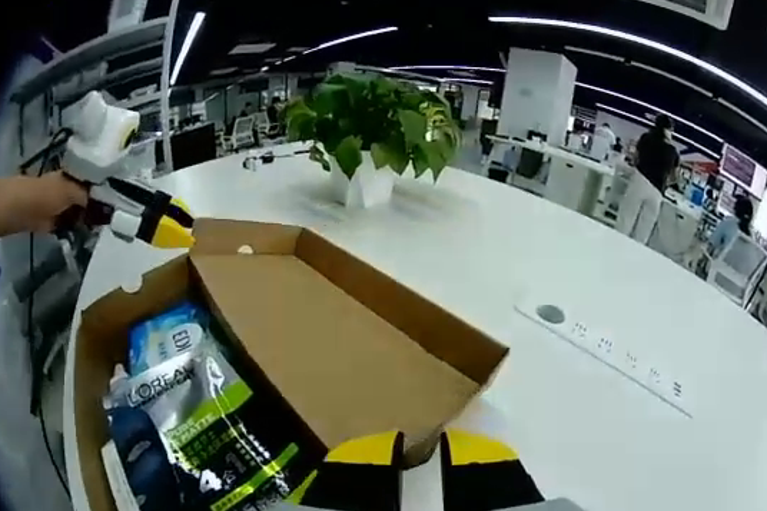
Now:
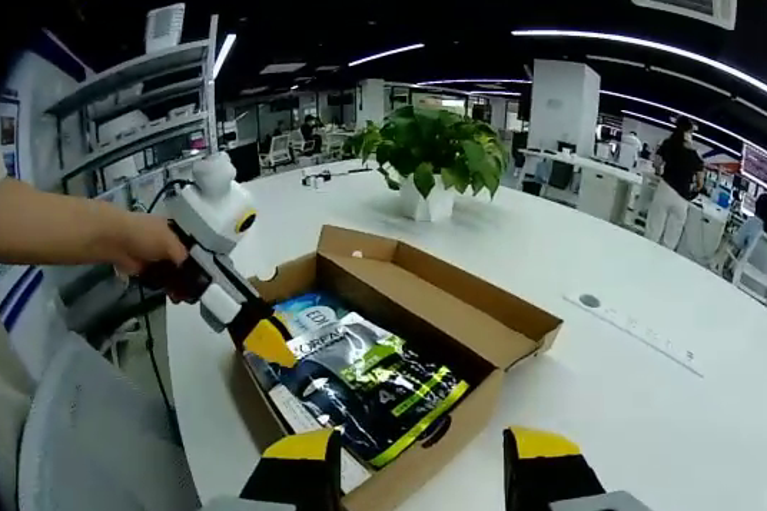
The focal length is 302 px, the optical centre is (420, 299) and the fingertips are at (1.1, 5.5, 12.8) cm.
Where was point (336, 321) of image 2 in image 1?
[199, 347]
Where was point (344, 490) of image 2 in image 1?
out of view
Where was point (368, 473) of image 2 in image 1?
out of view
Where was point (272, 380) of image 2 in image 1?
[107, 429]
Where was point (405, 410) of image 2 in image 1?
[229, 507]
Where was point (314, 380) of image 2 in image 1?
[137, 442]
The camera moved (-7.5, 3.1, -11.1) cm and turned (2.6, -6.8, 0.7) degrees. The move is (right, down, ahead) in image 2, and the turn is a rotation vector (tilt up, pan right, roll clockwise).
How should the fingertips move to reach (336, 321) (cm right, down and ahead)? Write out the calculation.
Match in image 1: (199, 347)
Lens distortion: too large to triangulate
Depth by eye ≈ 35.0 cm
Right of the camera ≈ -10.0 cm
Down from the camera ≈ 2.6 cm
Offset = (right, down, depth) - fingertips = (-10.0, 2.6, 35.0) - (1.1, 5.5, 12.8) = (-11.1, -2.9, 22.2) cm
Between the fingers? no
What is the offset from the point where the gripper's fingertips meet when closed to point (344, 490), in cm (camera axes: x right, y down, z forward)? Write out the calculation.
Match in image 1: out of view, so can't triangulate
Depth by eye ≈ 16.1 cm
Right of the camera ≈ -4.9 cm
Down from the camera ≈ 12.2 cm
Offset = (right, down, depth) - fingertips = (-4.9, 12.2, 16.1) - (1.1, 5.5, 12.8) = (-6.0, 6.7, 3.3) cm
Between the fingers? no
